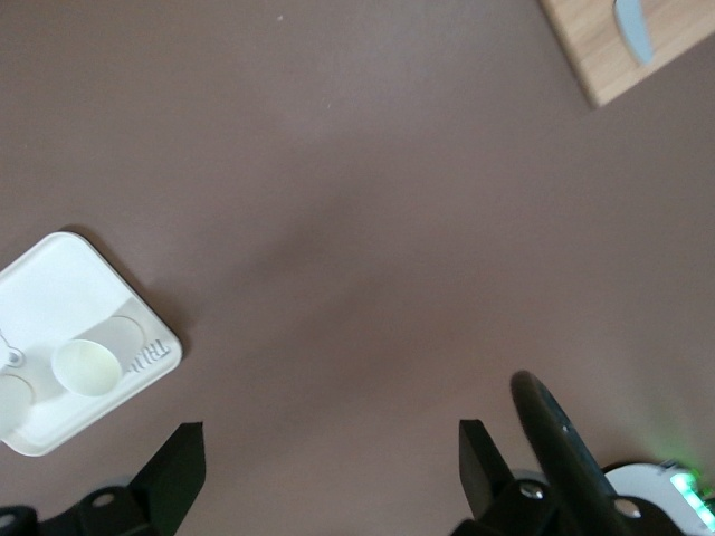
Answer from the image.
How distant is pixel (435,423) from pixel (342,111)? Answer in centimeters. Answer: Best guess: 43.3 cm.
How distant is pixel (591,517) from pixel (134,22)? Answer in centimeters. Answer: Best guess: 54.5 cm.
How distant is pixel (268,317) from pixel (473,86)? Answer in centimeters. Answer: Best guess: 36.3 cm.
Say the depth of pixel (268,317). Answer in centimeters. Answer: Maybe 55.3 cm.
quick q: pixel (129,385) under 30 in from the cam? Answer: Yes
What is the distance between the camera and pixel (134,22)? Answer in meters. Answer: Its depth is about 0.442 m.
